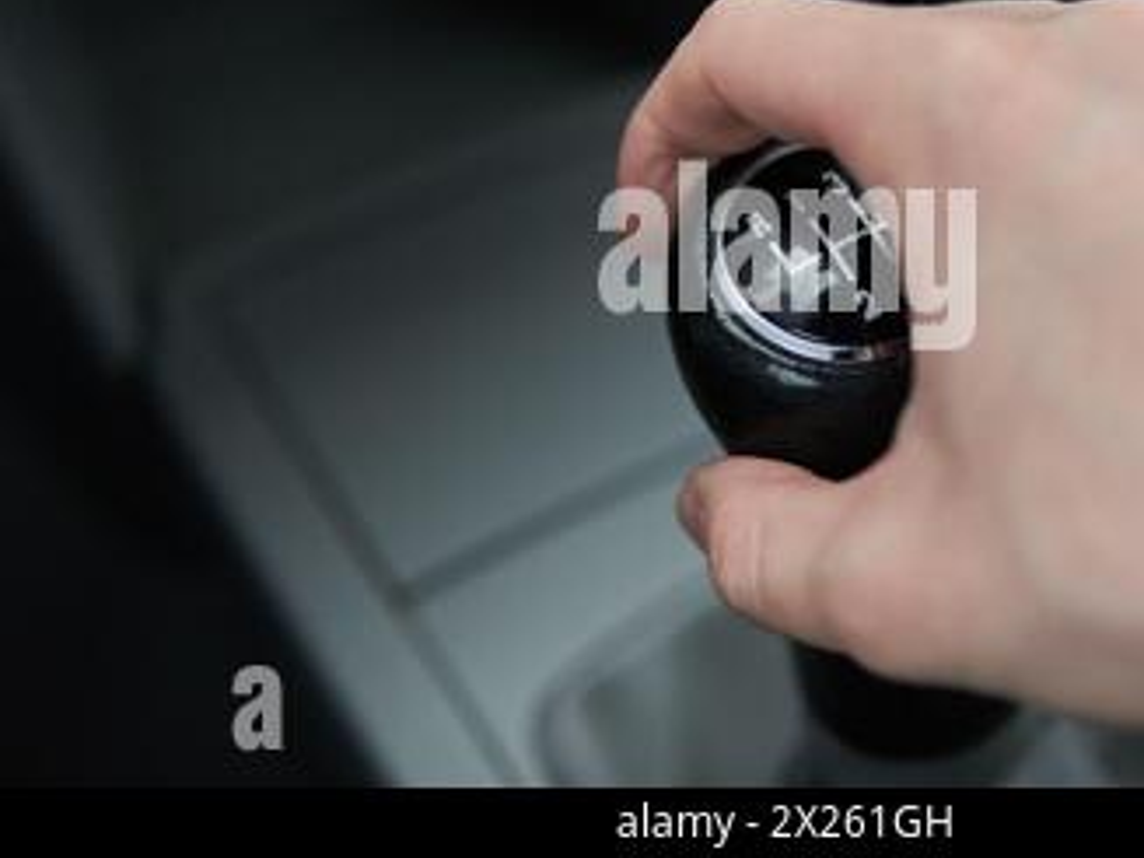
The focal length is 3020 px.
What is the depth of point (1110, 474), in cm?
48.8
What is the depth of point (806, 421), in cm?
53.8
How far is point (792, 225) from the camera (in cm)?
54.2
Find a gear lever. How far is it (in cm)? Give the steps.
Location: (816, 411)
Opposite edges: (753, 152), (907, 775)
Span in the image = √((907 - 753)² + (775 - 152)²) = 642 px
Real span ≈ 11.5 cm
Depth = focal length · real span / span in the image = 3020 · 11.5 / 642 = 54.1 cm
